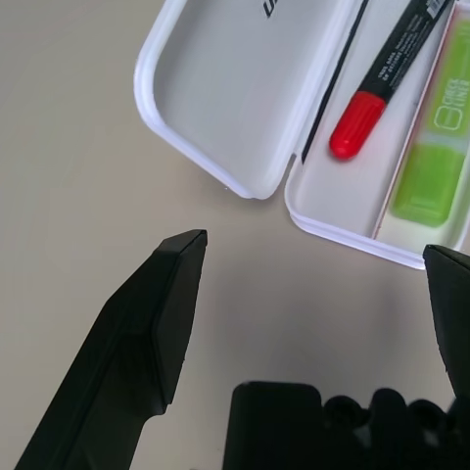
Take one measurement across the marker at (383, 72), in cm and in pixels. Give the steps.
Physical size ≈ 1.6 cm
Opposite edges: (372, 66), (399, 82)
Size in the image = √((399 − 372)² + (82 − 66)²) = 31 px
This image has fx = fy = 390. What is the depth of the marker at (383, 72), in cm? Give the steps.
Distance from the camera = focal length × physical size ÷ size in the image = 390 × 1.6 ÷ 31 = 20.1 cm
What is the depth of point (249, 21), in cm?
15.8
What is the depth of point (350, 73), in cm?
21.0
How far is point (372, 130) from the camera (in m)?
0.20
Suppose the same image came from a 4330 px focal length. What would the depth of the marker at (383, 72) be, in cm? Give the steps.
Distance from the camera = focal length × physical size ÷ size in the image = 4330 × 1.6 ÷ 31 = 223.5 cm
